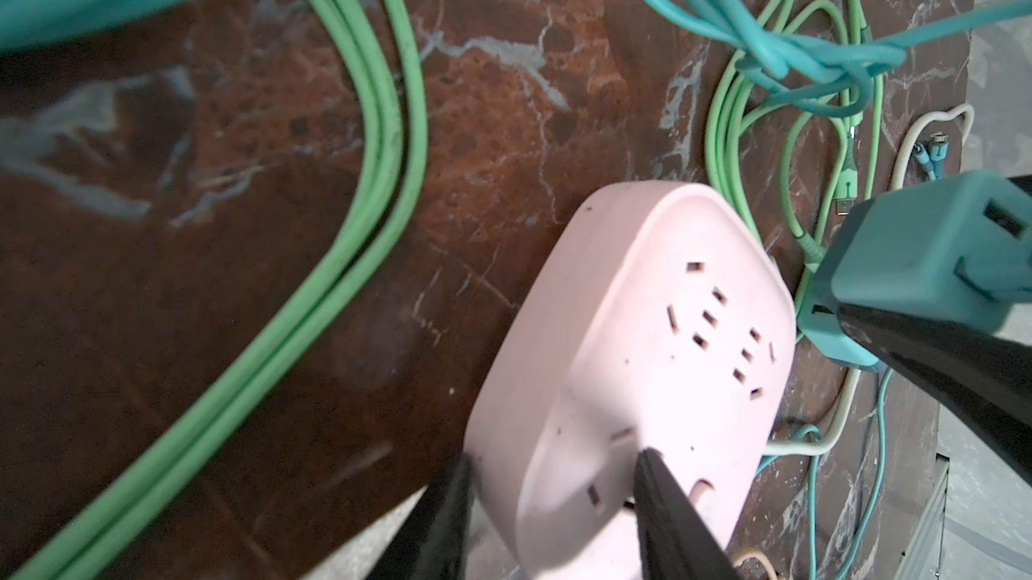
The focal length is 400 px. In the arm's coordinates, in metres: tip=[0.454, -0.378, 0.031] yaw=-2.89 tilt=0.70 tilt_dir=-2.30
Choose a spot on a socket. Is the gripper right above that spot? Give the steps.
Socket: at (644, 356)
Going straight down, the gripper lands at: (547, 477)
Error right in the image ≈ 0.019 m
Error up in the image ≈ 0.027 m
Image right, in the arm's axes = (cos(yaw), sin(yaw)) = (cos(-2.89), sin(-2.89)) = (-0.969, -0.249)
Image up, in the arm's axes = (-sin(yaw), cos(yaw)) = (0.249, -0.969)
Move = error right × image right + error up × image up = 0.019 × (-0.969, -0.249) + 0.027 × (0.249, -0.969) = (-0.012, -0.031) m
Target = tip + move = (0.454, -0.378) + (-0.012, -0.031) = (0.442, -0.409) m
Length of the move = √((-0.012)² + (-0.031)²) = 0.033 m
Lined up (within 0.02 m)? 0.033 ≥ 0.02, so no
